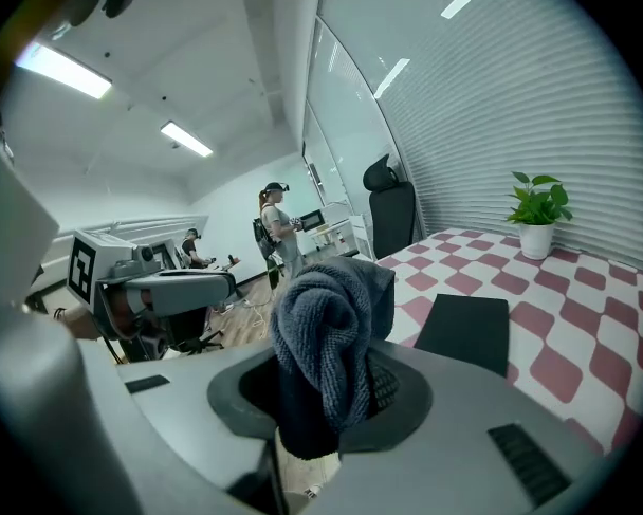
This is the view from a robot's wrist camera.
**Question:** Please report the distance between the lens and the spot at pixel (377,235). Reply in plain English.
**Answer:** The spot at pixel (377,235) sits about 1.12m away.

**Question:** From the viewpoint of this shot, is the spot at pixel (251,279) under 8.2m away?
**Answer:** yes

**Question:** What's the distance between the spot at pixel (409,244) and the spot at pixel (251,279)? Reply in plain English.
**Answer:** Roughly 3.98m.

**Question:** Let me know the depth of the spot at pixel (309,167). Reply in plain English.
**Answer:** The camera is 3.29m from the spot at pixel (309,167).

